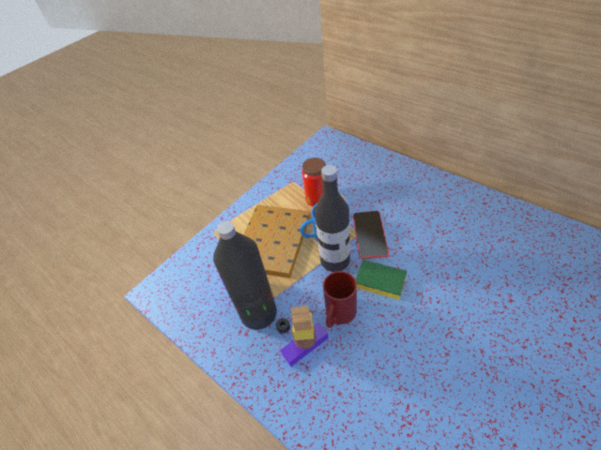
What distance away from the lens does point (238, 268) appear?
713mm

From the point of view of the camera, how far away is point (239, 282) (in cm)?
74.0

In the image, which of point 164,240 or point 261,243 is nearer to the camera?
point 261,243

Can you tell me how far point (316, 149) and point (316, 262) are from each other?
459 millimetres

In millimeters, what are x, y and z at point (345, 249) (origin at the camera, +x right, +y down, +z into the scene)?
(104, 58, 913)

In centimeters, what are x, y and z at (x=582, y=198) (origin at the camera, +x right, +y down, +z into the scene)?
(70.8, -6.7, 98.0)

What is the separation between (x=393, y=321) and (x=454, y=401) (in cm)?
19.4

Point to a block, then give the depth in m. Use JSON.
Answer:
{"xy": [299, 353], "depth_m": 0.816}

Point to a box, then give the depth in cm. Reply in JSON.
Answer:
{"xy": [277, 237], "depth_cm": 103.0}

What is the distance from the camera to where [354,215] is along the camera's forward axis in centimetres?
107.5

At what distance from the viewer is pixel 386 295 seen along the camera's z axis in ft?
2.97

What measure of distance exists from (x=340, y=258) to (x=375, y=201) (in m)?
0.27

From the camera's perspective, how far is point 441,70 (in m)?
1.00

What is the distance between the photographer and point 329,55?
47.46 inches

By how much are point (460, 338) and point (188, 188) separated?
2116mm

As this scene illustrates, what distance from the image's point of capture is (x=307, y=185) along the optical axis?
1.05 meters

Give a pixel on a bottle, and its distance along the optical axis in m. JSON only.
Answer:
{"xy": [332, 224], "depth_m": 0.831}

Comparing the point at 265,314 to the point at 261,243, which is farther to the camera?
the point at 261,243

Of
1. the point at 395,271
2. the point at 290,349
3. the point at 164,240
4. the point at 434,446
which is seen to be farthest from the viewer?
the point at 164,240

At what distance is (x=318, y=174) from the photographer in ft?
3.35

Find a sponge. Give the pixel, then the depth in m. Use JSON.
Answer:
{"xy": [380, 279], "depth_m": 0.911}
